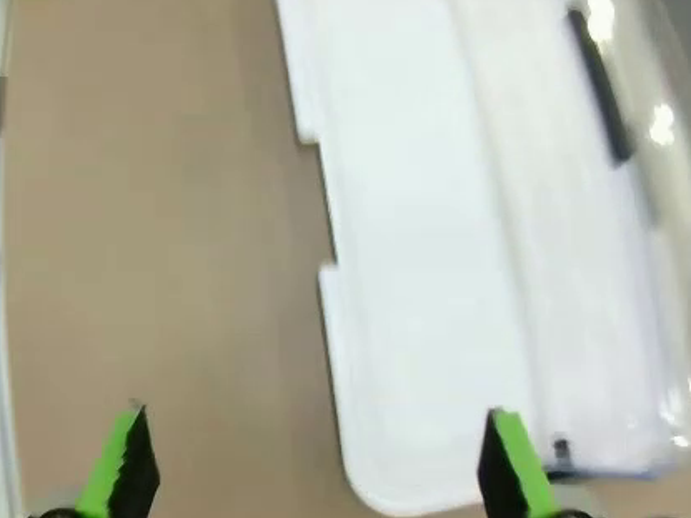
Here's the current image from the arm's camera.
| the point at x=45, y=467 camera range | 38.8 cm |
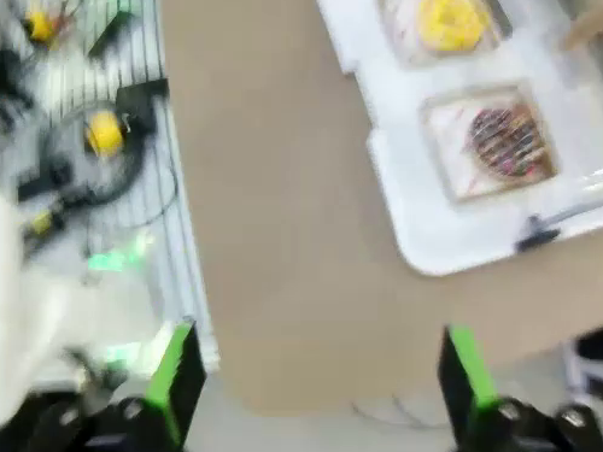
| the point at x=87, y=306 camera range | 49.8 cm |
